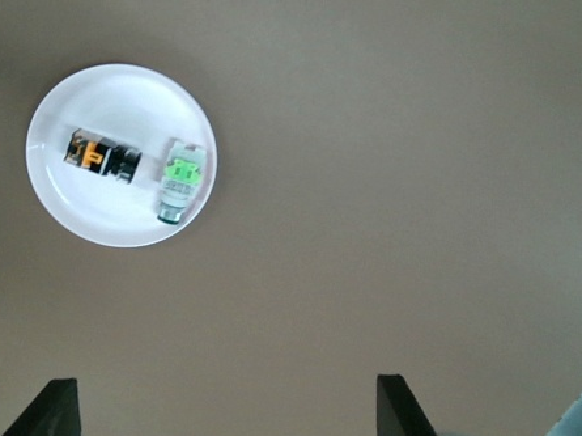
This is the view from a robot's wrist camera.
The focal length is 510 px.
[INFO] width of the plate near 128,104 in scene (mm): 184
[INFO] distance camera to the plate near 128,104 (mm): 495
